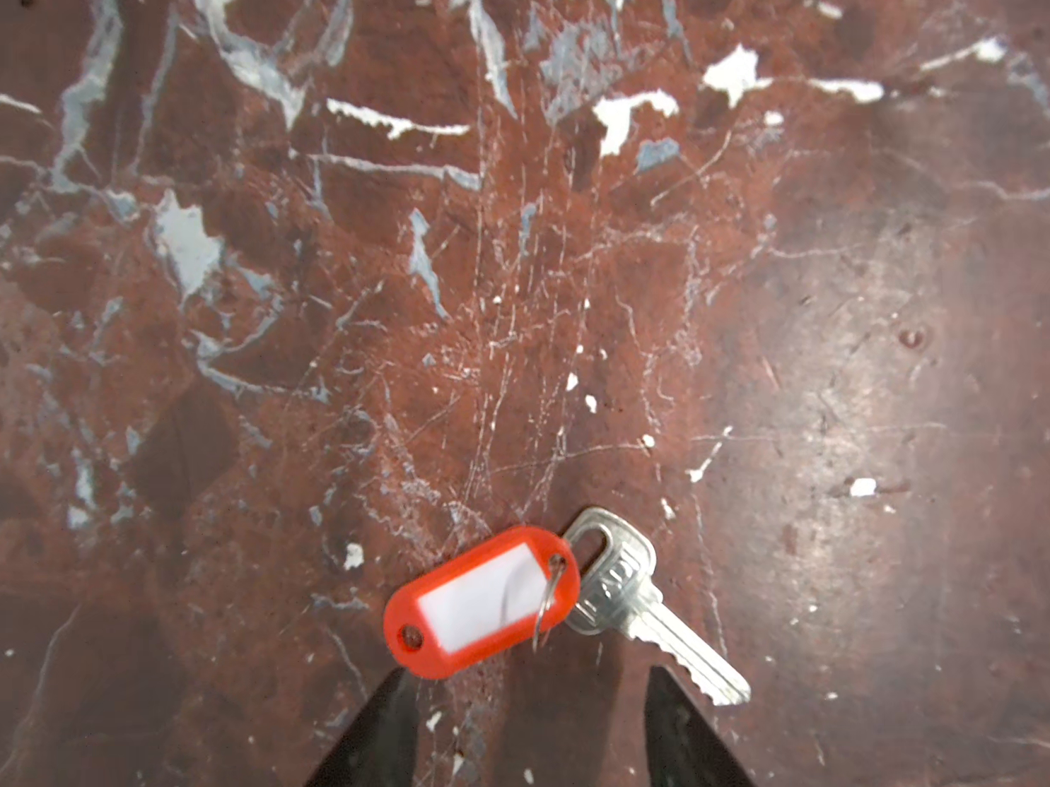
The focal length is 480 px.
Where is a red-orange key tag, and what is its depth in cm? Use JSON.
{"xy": [464, 610], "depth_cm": 10.7}
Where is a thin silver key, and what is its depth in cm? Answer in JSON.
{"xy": [620, 602], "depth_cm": 10.8}
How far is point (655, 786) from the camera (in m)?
0.086
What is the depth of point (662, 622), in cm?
10.7
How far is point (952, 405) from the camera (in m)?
0.097
